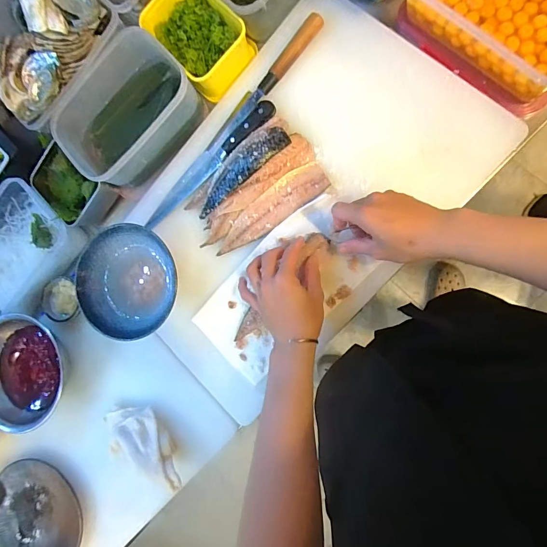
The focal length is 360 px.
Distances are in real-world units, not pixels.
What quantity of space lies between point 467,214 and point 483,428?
245 mm

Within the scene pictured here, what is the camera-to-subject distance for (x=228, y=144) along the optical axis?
1.885 ft

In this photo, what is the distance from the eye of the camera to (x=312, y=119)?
0.551 m

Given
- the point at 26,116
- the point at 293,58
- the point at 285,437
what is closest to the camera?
the point at 285,437

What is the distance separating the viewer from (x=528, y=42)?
0.469 metres

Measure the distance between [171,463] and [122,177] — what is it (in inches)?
18.19

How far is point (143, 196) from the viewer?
0.638 meters

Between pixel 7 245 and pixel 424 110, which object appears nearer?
pixel 424 110

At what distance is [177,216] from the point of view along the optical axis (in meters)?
0.604

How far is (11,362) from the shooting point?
651mm

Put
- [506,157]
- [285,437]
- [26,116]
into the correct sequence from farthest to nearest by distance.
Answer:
[26,116]
[506,157]
[285,437]

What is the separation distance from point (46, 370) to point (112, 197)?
1.073ft

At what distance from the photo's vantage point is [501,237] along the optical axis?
0.381m

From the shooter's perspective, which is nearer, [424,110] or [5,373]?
[424,110]

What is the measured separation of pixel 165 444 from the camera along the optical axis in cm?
57.6

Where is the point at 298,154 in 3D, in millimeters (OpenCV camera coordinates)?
(38, -182, 551)

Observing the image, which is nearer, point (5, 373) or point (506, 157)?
point (506, 157)

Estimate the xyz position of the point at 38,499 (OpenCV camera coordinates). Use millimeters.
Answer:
(-427, 411, 655)

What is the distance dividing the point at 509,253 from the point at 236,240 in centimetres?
36.7

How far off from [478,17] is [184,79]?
41.3cm

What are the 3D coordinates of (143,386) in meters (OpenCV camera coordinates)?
(-0.221, 0.192, 0.612)

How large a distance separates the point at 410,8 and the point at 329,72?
0.454 ft

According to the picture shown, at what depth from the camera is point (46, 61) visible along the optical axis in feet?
1.973
